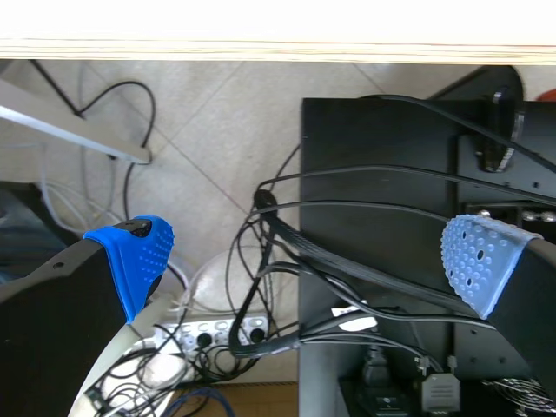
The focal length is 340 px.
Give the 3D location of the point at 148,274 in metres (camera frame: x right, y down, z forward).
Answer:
(-0.039, 0.018, 0.101)

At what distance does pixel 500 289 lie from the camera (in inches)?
3.38

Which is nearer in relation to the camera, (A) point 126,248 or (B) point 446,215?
(A) point 126,248

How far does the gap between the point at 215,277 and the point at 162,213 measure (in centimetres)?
20.2

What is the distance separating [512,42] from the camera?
0.119m

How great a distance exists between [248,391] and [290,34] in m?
0.882

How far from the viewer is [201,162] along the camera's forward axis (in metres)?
0.825

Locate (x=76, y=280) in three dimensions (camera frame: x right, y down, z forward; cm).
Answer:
(-4.4, 1.4, 7.3)

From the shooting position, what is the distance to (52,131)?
456 mm

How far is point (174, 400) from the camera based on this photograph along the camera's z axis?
825 millimetres

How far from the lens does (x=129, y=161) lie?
824 mm

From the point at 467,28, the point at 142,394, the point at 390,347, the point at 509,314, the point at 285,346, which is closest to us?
the point at 509,314

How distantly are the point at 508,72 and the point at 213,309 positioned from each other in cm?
74.5

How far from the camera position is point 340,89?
0.817 metres

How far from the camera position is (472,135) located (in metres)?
0.339

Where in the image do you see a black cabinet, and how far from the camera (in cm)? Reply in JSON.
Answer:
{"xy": [382, 218], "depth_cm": 34.8}

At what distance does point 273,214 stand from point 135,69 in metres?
0.656

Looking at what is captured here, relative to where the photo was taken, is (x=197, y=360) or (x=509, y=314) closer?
(x=509, y=314)
